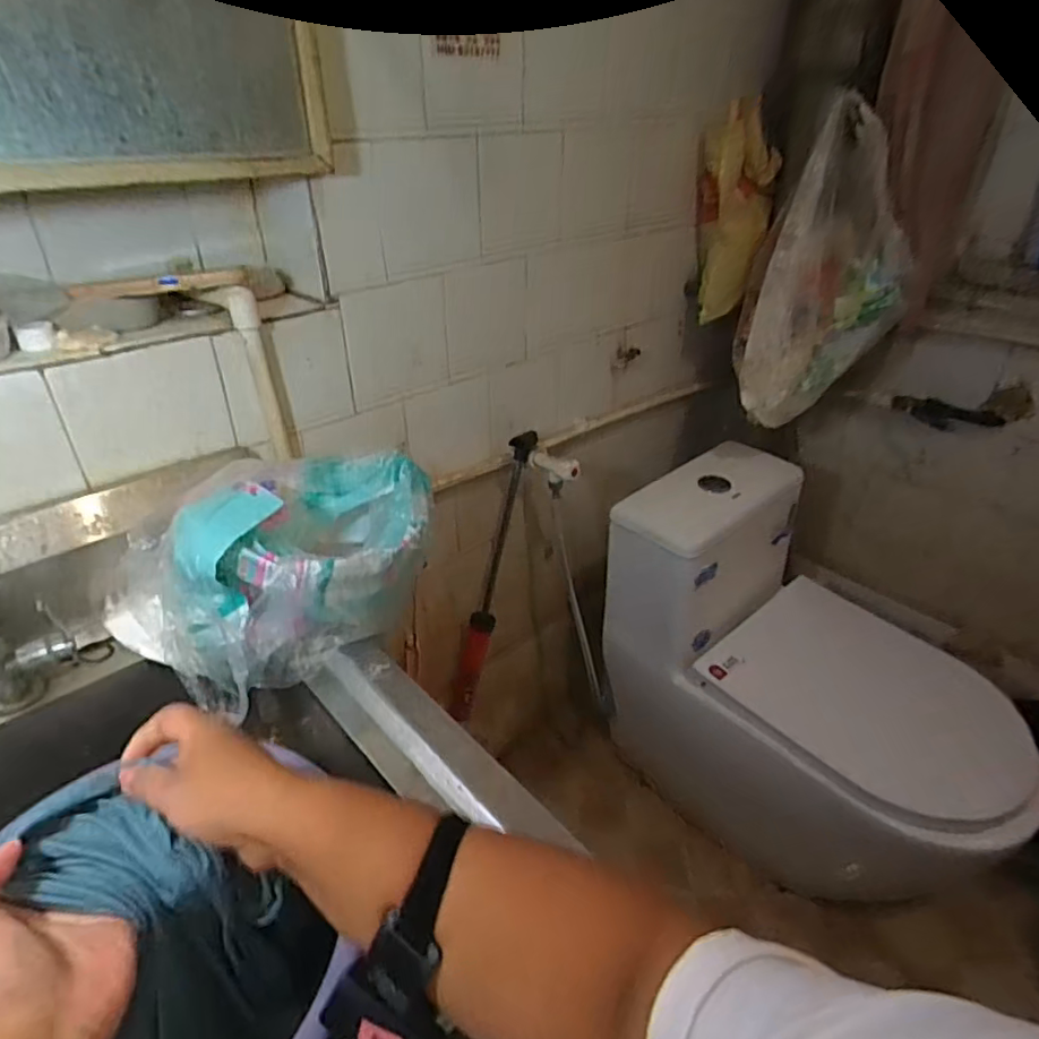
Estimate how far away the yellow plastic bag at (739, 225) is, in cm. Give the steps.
Edges: (745, 97), (723, 317)
Physical size ≈ 38.9 cm
Apparent size = √((745 − 723)² + (317 − 97)²) = 221 px
Focal length ≈ 640 px
Depth = focal length × physical size / apparent size = 640 × 38.9 / 221 = 112.7 cm
